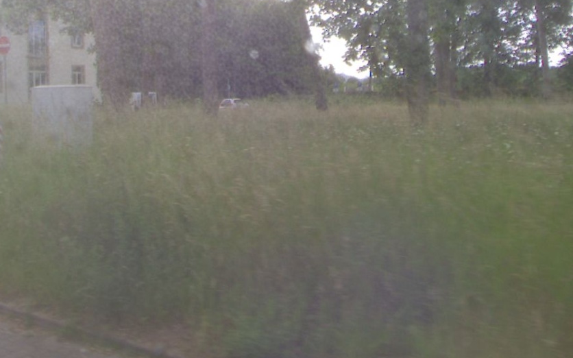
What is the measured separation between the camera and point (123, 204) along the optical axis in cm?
483

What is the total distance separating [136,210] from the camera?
4.71 meters

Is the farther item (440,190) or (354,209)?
(354,209)

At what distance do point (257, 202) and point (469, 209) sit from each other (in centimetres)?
134

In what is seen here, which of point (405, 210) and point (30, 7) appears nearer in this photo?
point (405, 210)

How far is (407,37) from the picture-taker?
2068 centimetres

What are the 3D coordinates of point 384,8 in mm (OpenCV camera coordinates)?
(2763, -4611, 18705)

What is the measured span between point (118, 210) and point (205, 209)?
69 cm

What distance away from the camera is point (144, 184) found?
5332 mm

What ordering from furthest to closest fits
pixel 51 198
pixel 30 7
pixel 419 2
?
pixel 30 7
pixel 419 2
pixel 51 198

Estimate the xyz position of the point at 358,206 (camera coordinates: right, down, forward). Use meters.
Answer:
(0.46, 0.17, 4.38)

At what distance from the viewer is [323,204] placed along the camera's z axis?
16.0 feet

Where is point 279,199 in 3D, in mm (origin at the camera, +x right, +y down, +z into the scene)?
(-49, 127, 4513)

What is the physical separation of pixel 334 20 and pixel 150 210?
1601cm

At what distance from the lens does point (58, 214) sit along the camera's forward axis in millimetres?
5184

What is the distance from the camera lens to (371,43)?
1949cm

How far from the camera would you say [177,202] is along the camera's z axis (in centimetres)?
518

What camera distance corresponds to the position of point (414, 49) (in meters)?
18.2

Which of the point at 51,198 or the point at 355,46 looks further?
the point at 355,46

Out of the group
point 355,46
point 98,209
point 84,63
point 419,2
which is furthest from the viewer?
point 84,63

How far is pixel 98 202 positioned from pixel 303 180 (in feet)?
4.82

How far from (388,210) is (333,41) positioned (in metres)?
14.6

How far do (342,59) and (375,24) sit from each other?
1410mm
